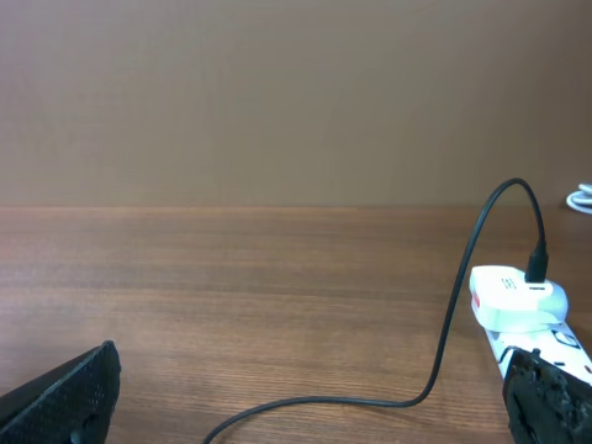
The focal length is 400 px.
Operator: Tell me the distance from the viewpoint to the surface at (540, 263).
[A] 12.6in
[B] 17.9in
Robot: A
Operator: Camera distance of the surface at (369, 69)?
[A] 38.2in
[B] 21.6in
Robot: B
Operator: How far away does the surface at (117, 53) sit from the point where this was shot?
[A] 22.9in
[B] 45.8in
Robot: A
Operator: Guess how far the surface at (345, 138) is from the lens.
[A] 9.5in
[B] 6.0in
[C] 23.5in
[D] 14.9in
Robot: C
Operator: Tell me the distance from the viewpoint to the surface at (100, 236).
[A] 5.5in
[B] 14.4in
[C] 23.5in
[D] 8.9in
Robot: C
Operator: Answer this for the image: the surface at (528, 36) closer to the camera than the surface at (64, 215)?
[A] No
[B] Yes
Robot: B
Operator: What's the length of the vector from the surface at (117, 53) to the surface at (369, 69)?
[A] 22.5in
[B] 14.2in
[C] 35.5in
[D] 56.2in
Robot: B
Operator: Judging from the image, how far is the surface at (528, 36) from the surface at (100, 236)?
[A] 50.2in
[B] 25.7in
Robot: B
